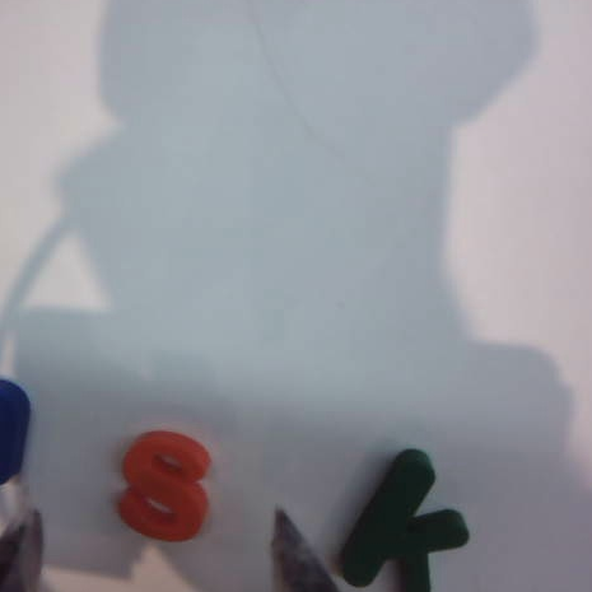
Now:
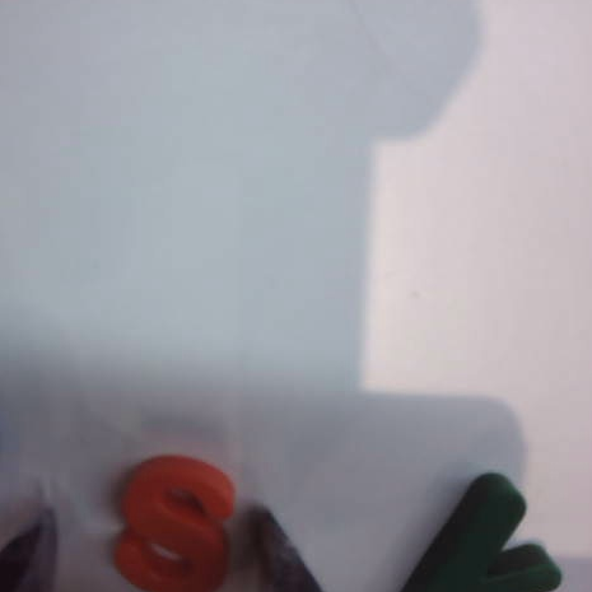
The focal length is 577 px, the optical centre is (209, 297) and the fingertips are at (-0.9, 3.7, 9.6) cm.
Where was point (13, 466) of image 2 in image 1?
[48, 438]
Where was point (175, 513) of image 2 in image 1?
[163, 474]
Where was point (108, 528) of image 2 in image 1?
[115, 487]
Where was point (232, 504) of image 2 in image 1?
[207, 468]
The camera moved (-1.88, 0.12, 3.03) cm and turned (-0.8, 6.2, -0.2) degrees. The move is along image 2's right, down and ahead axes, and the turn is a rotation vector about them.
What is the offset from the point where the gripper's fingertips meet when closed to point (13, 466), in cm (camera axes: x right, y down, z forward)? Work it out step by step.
In image 1: (48, 438)
Lens distortion: small
Without the rotation = (48, 438) rotated by (0.8, -6.2, 0.2) degrees = (-21, 434)
Disparity in x = -21 - 13 = -34 px
Pixels from centre = -21 - 209 = -230 px
Depth = (focal length * move right - pixels from centre * move ahead) / disparity = (577 * (-1.88) - (-230) * 3.03) / (-34) = (-1084.76 - (-696.9)) / (-34) = -387.86 / (-34) = 11.4 cm
Right of the camera = (x - centre x) * depth / focal length = (13 - 209) * 11.4 / 577 = -3.9 cm
Down from the camera = (y - centre y) * depth / focal length = (466 - 297) * 11.4 / 577 = 3.3 cm
From the fingertips = (right, down, depth) - fingertips = (-3.9, 3.3, 11.4) - (-0.9, 3.7, 9.6) = (-3.0, -0.4, 1.8) cm
Between the fingers? no
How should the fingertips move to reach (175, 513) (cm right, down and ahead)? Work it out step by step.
In image 1: (163, 474)
Lens distortion: small
Without the rotation = (163, 474) rotated by (0.8, -6.2, 0.2) degrees = (99, 467)
Disparity in x = 99 - 175 = -76 px
Pixels from centre = 99 - 209 = -110 px
Depth = (focal length * move right - pixels from centre * move ahead) / disparity = (577 * (-1.88) - (-110) * 3.03) / (-76) = (-1084.76 - (-333.3)) / (-76) = -751.46 / (-76) = 9.9 cm
Right of the camera = (x - centre x) * depth / focal length = (175 - 209) * 9.9 / 577 = -0.6 cm
Down from the camera = (y - centre y) * depth / focal length = (513 - 297) * 9.9 / 577 = 3.7 cm
From the fingertips = (right, down, depth) - fingertips = (-0.6, 3.7, 9.9) - (-0.9, 3.7, 9.6) = (0.3, 0.0, 0.3) cm
Between the fingers? yes
